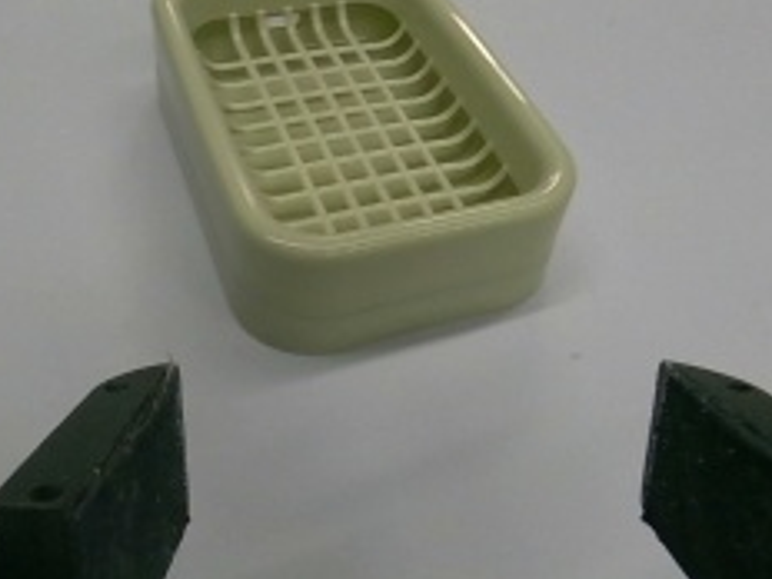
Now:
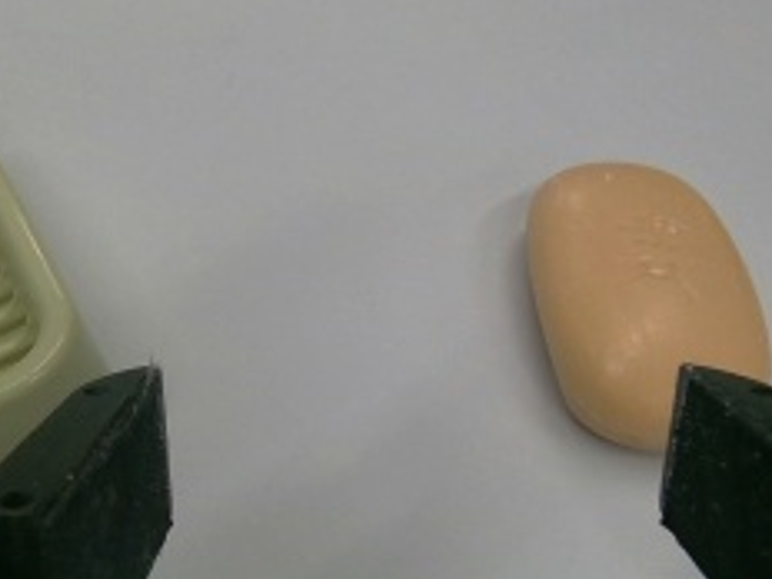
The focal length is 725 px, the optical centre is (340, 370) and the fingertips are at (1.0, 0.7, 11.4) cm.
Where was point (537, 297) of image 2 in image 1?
out of view
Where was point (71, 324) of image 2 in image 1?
[571, 170]
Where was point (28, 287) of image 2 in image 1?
[515, 136]
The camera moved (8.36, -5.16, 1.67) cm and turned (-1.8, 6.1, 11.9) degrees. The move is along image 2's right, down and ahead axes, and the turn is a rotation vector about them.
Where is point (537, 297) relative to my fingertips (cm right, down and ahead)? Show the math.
Same point in image 1: out of view, so can't triangulate
Depth ≈ 19.1 cm
Right of the camera = (x - centre x) × depth / focal length = (537 - 340) × 19.1 / 725 = 5.2 cm
Down from the camera = (y - centre y) × depth / focal length = (297 - 370) × 19.1 / 725 = -1.9 cm
Offset = (right, down, depth) - fingertips = (5.2, -1.9, 19.1) - (1.0, 0.7, 11.4) = (4.2, -2.6, 7.7) cm
If I closed now, would that point be between the fingertips? no
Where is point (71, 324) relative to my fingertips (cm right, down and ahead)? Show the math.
Same point in image 1: (571, 170)
Lens distortion: small
Without the rotation = (571, 170) rotated by (1.8, -6.1, -11.9) degrees = (444, 116)
Parallax in x = 444 - 71 = 373 px
Pixels from centre = 444 - 340 = 104 px
Depth = (focal length × move right - pixels from centre × move ahead) / parallax = (725 × 8.36 - 104 × 1.67) / 373 = (6061 - 173.68) / 373 = 5887.32 / 373 = 15.8 cm
Right of the camera = (x - centre x) × depth / focal length = (71 - 340) × 15.8 / 725 = -5.9 cm
Down from the camera = (y - centre y) × depth / focal length = (324 - 370) × 15.8 / 725 = -1.0 cm
Offset = (right, down, depth) - fingertips = (-5.9, -1.0, 15.8) - (1.0, 0.7, 11.4) = (-6.9, -1.7, 4.4) cm
If I closed now, would that point be between the fingertips? no
